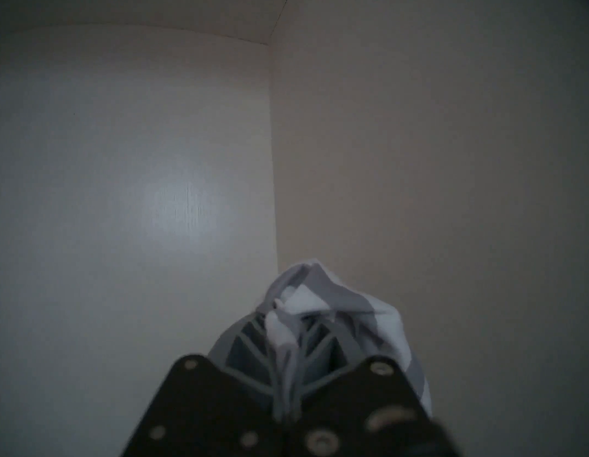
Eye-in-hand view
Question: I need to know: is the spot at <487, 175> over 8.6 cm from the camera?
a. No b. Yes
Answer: b

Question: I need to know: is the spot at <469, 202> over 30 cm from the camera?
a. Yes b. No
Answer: b

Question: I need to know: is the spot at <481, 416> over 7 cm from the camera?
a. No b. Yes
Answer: b

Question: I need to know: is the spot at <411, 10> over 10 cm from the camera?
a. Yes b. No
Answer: a

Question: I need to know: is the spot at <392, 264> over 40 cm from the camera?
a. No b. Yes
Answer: a

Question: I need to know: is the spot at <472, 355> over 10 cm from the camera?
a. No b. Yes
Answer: b

